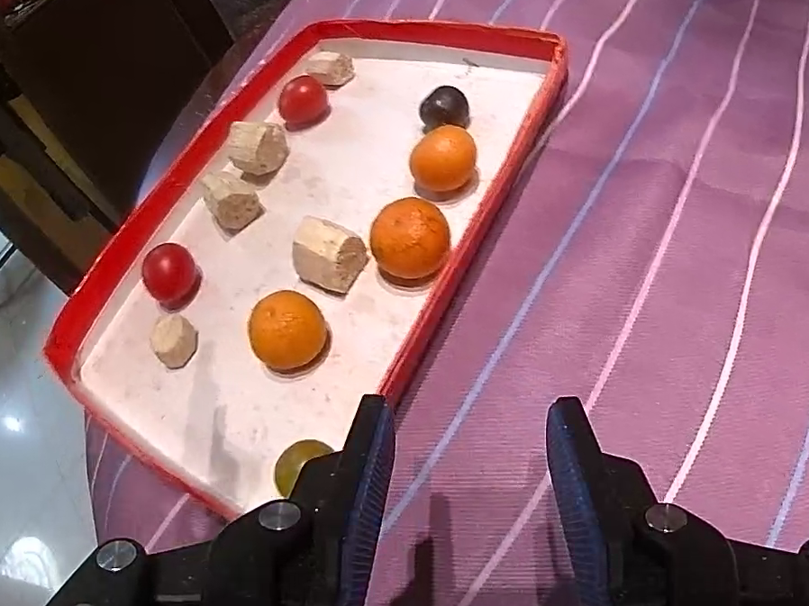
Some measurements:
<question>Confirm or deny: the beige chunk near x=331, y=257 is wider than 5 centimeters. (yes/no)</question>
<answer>no</answer>
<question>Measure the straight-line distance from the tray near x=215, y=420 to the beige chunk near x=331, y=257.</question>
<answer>9.2 centimeters</answer>
